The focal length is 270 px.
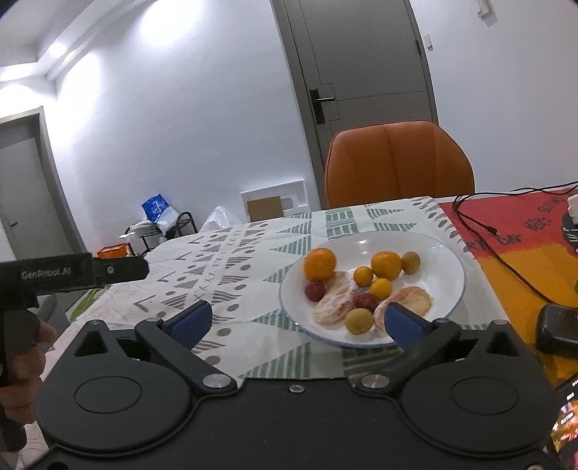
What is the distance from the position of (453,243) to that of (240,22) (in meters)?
1.88

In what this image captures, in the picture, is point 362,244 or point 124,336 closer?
point 124,336

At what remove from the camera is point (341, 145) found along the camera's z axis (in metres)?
0.78

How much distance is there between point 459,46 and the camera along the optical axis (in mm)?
864

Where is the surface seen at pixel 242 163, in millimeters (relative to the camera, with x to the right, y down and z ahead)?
(-377, -520, 1807)

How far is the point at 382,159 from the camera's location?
0.79 meters

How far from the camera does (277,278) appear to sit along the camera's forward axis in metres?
0.39

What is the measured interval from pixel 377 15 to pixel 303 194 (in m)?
1.36

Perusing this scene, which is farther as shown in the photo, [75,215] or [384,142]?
[75,215]

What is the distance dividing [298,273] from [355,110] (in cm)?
153.4

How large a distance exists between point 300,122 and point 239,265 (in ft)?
4.73

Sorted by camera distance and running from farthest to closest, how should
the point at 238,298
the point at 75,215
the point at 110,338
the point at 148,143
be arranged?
the point at 75,215, the point at 148,143, the point at 238,298, the point at 110,338

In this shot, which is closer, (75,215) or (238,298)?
(238,298)

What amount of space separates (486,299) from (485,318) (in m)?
0.02

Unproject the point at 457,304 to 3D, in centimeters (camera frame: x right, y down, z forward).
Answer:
(14.4, 5.9, 20.7)

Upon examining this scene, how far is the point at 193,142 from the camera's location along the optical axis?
1.77 meters

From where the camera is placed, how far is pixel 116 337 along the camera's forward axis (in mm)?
71

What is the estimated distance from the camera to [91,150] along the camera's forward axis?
1851 mm

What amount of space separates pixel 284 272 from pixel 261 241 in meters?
0.14

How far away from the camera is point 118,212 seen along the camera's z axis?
2090 mm

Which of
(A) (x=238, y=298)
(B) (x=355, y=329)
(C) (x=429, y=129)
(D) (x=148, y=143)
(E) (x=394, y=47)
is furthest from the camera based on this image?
(D) (x=148, y=143)

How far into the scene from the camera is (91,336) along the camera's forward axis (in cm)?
6.7

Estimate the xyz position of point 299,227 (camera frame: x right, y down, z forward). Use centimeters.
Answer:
(0.5, -2.1, 53.9)
